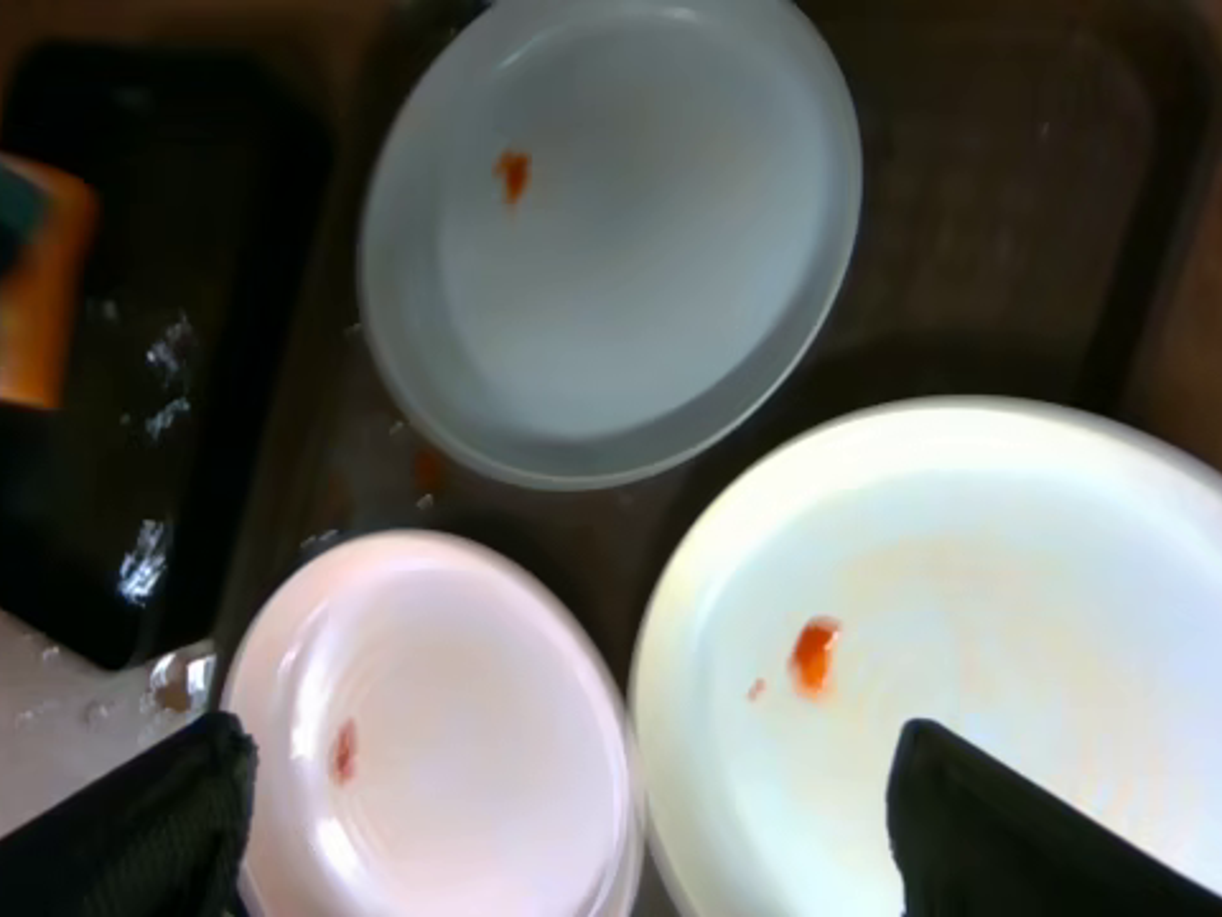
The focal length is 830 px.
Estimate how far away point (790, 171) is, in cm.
28.1
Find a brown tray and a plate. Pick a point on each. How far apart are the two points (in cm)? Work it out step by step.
Brown tray: at (1039, 103), depth ≈ 25.3 cm
Plate: at (614, 187), depth ≈ 31.0 cm
Gap across the image ≈ 12.8 cm
Depth gap = 31.0 − 25.3 = 5.7 cm
Distance = √(gap across the image² + depth gap²) = √(12.8² + 5.7²) = 14.0 cm
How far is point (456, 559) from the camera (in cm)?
30.1
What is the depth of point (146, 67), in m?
0.390
